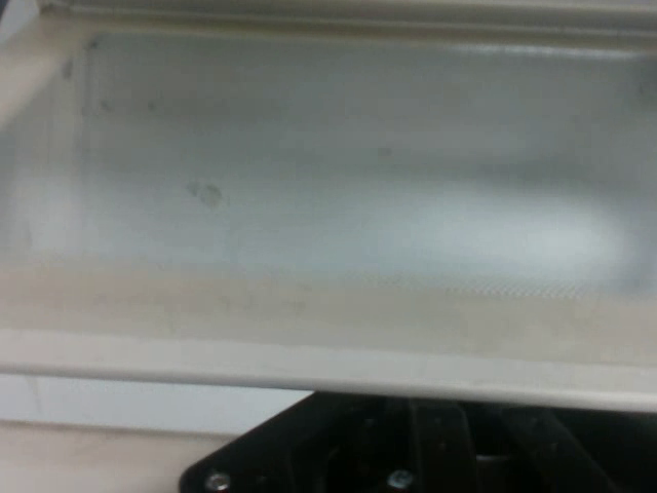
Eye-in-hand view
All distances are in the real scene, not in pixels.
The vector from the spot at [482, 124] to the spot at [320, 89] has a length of 9.5 centimeters.
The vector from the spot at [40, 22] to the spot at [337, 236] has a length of 22.0 centimeters.
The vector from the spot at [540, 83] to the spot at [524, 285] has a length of 12.0 centimeters.
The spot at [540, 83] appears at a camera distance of 36.0 centimeters.
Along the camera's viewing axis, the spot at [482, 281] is 33.1 centimeters out.
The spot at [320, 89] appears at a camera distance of 36.2 centimeters.
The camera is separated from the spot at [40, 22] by 37.2 centimeters.
